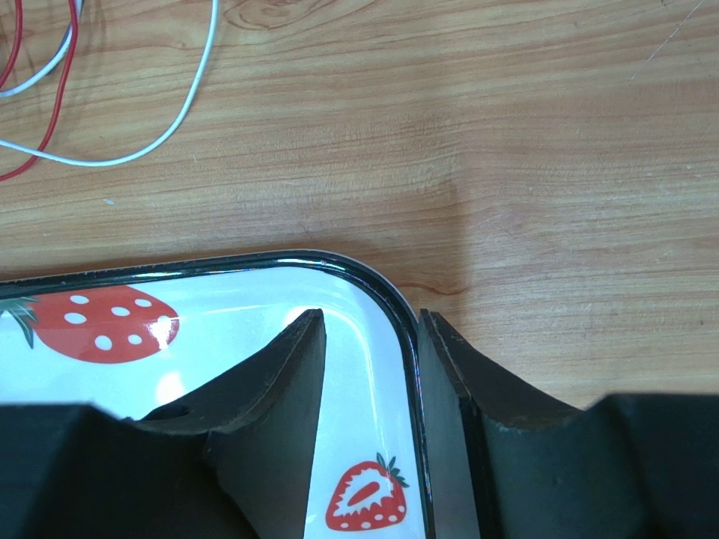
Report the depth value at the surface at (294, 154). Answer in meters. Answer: around 0.183 metres
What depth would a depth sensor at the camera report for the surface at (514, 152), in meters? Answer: around 0.171 metres
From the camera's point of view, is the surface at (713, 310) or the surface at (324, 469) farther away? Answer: the surface at (324, 469)
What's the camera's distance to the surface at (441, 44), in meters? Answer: around 0.168 metres
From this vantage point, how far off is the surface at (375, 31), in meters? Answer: around 0.171 metres
